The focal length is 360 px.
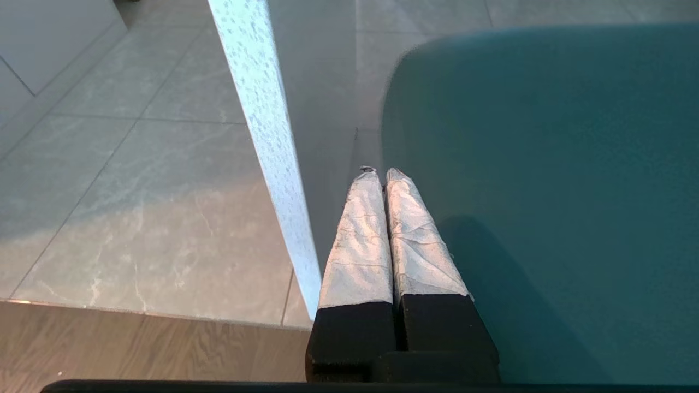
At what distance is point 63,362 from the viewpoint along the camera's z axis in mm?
698

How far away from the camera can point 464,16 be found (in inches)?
59.83

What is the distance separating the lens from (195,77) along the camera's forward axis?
128.0 cm

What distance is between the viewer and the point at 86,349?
711 mm

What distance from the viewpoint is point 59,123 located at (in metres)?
1.144

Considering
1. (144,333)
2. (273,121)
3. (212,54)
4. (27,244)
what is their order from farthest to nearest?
(212,54)
(27,244)
(144,333)
(273,121)

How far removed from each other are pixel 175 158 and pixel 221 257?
0.394 metres

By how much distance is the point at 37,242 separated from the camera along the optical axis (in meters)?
0.869

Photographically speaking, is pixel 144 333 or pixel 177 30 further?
pixel 177 30

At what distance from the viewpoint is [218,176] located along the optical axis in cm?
98.6

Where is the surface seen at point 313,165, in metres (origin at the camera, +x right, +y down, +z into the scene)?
(-0.045, -0.043, 0.432)

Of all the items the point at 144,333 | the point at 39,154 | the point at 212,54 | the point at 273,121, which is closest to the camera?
the point at 273,121

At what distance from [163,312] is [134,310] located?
6.5cm

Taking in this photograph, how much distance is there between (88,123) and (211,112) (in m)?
0.400

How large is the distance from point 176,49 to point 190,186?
760 mm

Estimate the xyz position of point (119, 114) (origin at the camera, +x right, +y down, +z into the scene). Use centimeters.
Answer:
(-76.9, -28.7, 116.4)

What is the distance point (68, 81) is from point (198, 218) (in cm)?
83.9

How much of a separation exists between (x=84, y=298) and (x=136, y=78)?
2.837 feet

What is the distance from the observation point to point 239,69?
271 millimetres

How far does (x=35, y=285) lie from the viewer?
798mm

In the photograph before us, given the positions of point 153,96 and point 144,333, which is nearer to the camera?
point 144,333

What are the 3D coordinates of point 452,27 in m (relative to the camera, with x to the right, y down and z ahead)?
(0.425, -0.725, 1.466)

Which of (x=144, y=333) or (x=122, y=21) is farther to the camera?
(x=122, y=21)
